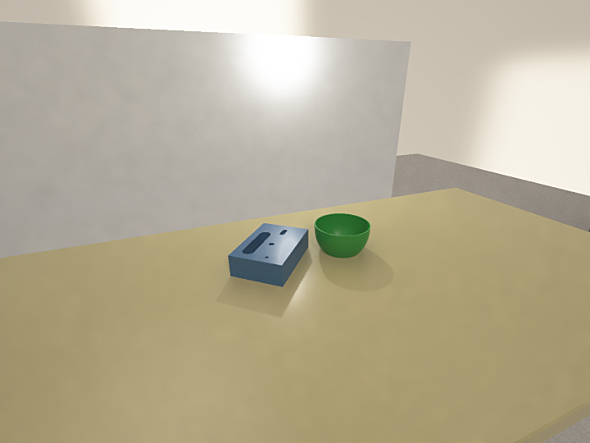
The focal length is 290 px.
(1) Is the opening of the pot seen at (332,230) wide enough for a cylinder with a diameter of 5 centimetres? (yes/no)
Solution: Yes.
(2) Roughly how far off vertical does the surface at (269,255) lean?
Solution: Approximately 89°.
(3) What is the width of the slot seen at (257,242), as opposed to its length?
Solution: Approximately 2 centimetres.
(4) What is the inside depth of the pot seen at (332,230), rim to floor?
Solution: Approximately 5 centimetres.
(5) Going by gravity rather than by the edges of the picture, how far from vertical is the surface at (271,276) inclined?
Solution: Approximately 0°.
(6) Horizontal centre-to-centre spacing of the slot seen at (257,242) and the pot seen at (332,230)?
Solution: Approximately 16 centimetres.
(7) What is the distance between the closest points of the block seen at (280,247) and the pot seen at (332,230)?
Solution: Approximately 1 centimetre.
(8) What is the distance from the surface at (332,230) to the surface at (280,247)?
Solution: Approximately 15 centimetres.
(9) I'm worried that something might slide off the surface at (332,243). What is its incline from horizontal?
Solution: Approximately 83°.
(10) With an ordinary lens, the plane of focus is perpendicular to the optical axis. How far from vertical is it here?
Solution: Approximately 24°.
